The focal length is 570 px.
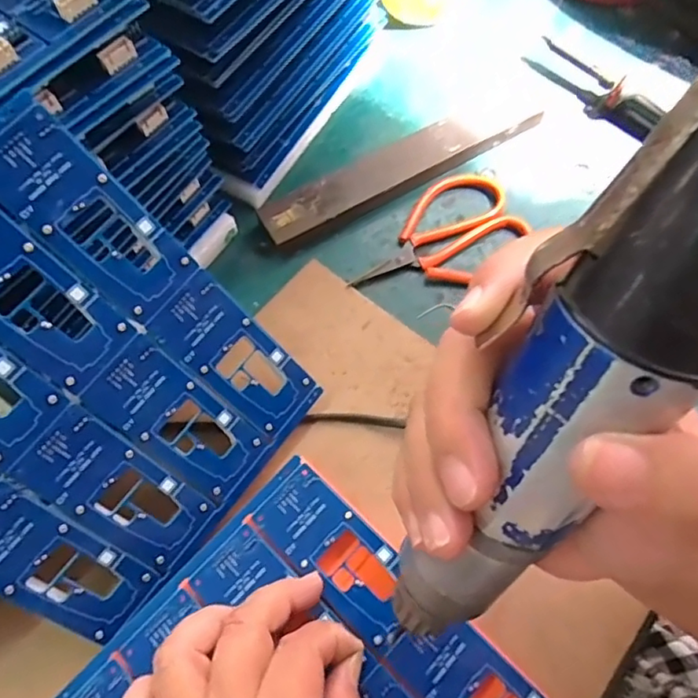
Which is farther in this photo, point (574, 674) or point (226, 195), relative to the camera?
point (226, 195)

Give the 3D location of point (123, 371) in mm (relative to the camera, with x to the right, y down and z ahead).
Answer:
(-101, 10, 255)

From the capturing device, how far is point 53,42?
22.8 centimetres

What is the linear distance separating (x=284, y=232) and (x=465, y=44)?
218mm

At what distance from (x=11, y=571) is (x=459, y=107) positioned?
38.5 cm

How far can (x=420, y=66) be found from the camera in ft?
1.392

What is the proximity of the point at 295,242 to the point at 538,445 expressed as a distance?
0.254 metres

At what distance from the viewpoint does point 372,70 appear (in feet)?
1.369

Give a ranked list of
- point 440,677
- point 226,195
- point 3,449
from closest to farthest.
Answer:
point 3,449, point 440,677, point 226,195

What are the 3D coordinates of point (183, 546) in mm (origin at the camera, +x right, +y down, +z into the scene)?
(-82, 98, 282)

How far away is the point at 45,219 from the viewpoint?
0.752 ft

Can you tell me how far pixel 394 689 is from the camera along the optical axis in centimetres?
25.6

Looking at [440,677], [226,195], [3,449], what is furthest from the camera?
[226,195]

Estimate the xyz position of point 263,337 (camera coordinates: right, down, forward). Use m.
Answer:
(-0.043, -0.006, 0.290)

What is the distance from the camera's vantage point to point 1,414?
231 millimetres

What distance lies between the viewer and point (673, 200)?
0.106 meters

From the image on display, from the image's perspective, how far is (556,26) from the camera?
1.417 feet

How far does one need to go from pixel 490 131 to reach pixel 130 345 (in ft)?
0.912

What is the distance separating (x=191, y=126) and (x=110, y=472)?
0.174m

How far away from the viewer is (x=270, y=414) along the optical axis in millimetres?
299

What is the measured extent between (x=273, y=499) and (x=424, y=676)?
10.6cm

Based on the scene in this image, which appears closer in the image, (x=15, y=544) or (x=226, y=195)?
(x=15, y=544)
